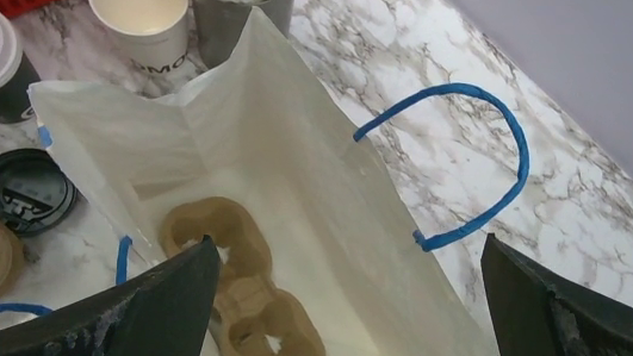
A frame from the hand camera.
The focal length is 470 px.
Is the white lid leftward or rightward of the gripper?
Left

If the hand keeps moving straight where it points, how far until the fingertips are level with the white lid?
26.7 centimeters

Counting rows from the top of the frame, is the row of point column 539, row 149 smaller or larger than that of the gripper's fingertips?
Smaller

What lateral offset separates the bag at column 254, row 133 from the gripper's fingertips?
Left by 9.5 centimeters

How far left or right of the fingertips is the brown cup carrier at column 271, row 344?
Left by 9.5 centimeters

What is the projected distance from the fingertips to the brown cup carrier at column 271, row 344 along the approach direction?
11.1 centimeters

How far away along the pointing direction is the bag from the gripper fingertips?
23.3 centimeters

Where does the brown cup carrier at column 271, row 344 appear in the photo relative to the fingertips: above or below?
Below

